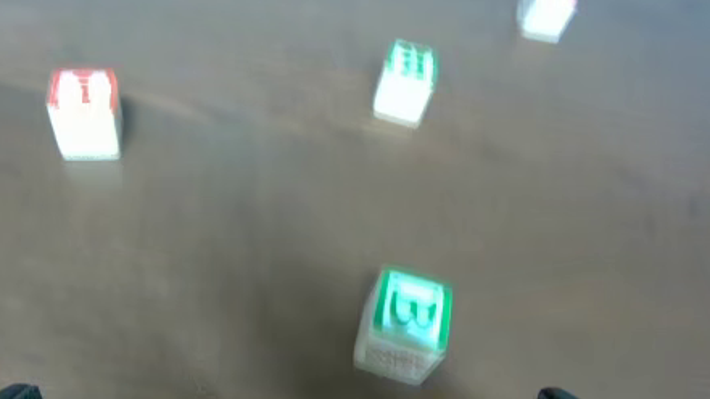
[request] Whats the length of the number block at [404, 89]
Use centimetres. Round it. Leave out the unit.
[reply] 5
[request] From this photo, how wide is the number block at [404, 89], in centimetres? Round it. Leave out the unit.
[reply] 3
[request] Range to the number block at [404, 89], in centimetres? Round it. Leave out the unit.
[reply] 31
